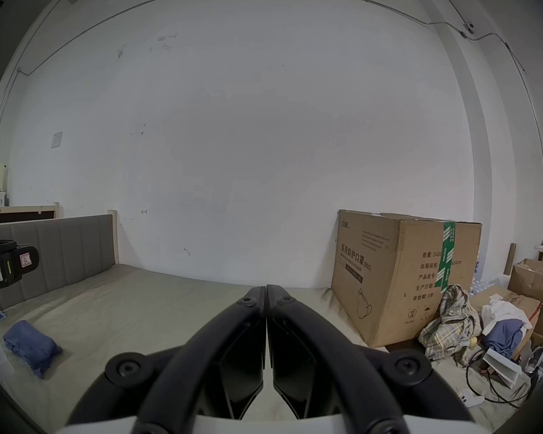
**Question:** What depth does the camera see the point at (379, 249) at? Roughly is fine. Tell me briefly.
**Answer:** Estimated at 0.66 m.

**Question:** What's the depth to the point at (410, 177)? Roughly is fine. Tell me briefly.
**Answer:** The camera is 1.12 m from the point at (410, 177).

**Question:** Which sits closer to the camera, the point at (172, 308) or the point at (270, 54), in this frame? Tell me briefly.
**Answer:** the point at (172, 308)

